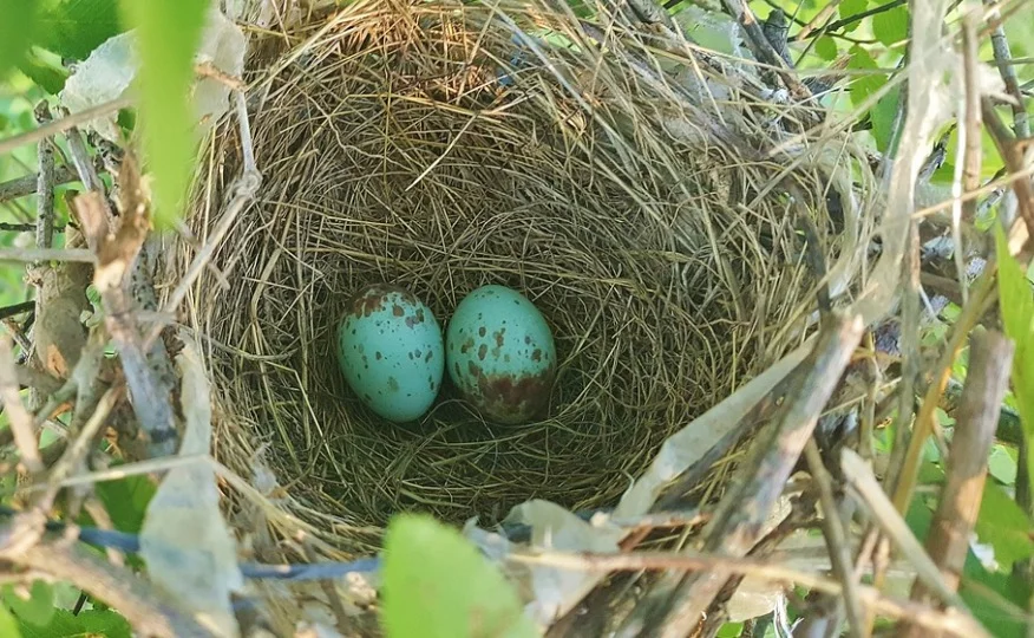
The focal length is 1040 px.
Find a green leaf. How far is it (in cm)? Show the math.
Pixel: (884, 118)
Opposite edges: (879, 151), (895, 86)
Span in pixels = √((895 − 879)² + (151 − 86)²) = 67 px
True span ≈ 1.7 cm
Depth = focal length × true span ÷ span in pixels = 1040 × 1.7 ÷ 67 = 26.4 cm
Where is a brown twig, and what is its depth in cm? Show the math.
Pixel: (937, 389)
Opposite edges: (895, 507), (989, 264)
Span in pixels = √((989 − 895)² + (507 − 264)²) = 261 px
True span ≈ 4.9 cm
Depth = focal length × true span ÷ span in pixels = 1040 × 4.9 ÷ 261 = 19.5 cm
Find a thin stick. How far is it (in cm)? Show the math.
Pixel: (895, 526)
Opposite edges: (841, 450), (967, 611)
Span in pixels = √((967 − 841)² + (611 − 450)²) = 204 px
True span ≈ 3.5 cm
Depth = focal length × true span ÷ span in pixels = 1040 × 3.5 ÷ 204 = 17.8 cm
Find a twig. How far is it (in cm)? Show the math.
Pixel: (968, 151)
Opposite edges: (963, 303), (973, 14)
Span in pixels = √((973 − 963)² + (303 − 14)²) = 289 px
True span ≈ 5.7 cm
Depth = focal length × true span ÷ span in pixels = 1040 × 5.7 ÷ 289 = 20.5 cm
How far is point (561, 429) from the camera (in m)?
0.346
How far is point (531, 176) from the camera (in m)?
0.340
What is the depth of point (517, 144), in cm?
33.3
